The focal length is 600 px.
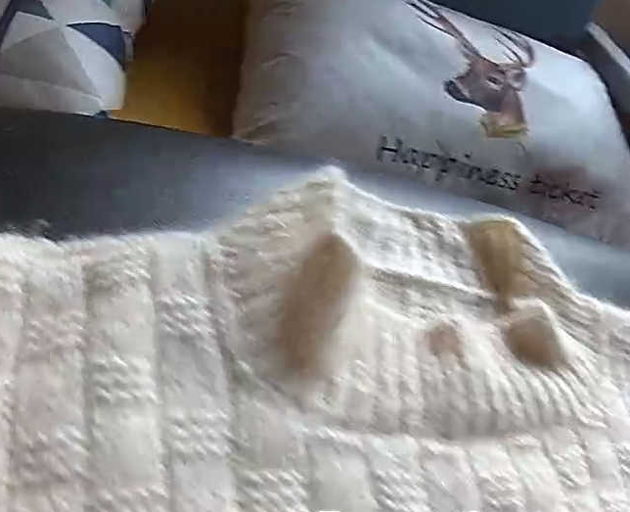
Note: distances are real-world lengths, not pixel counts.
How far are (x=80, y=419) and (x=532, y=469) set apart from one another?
0.469 feet

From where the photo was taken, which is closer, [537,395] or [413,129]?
[537,395]

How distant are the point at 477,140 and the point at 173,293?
47.3cm

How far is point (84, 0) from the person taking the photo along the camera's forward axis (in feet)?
1.634

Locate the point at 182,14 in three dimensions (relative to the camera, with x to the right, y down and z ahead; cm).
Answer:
(-16.3, -29.3, 67.3)

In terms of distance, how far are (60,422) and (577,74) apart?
0.742 meters

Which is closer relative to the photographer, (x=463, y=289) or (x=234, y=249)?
(x=234, y=249)

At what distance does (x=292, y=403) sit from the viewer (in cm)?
16.6

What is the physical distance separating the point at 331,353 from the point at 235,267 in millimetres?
40

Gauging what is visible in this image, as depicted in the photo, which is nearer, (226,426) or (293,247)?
(226,426)

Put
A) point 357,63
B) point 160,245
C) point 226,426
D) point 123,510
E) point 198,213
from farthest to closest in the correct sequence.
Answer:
point 357,63 → point 198,213 → point 160,245 → point 226,426 → point 123,510

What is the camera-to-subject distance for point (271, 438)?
156mm

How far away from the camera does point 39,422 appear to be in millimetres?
133

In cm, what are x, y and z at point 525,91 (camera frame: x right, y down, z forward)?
(22.4, -18.9, 62.2)

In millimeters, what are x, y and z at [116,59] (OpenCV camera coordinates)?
(-183, -185, 514)

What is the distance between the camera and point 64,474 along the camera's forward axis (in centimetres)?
12.7

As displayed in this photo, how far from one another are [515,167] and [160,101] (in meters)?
0.366

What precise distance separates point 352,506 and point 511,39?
0.663 m

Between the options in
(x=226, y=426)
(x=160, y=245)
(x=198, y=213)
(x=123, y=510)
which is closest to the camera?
(x=123, y=510)

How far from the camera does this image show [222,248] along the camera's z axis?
0.627 ft

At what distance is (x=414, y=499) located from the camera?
0.159 m

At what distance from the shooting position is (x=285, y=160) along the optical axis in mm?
277

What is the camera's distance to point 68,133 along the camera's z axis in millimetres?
241
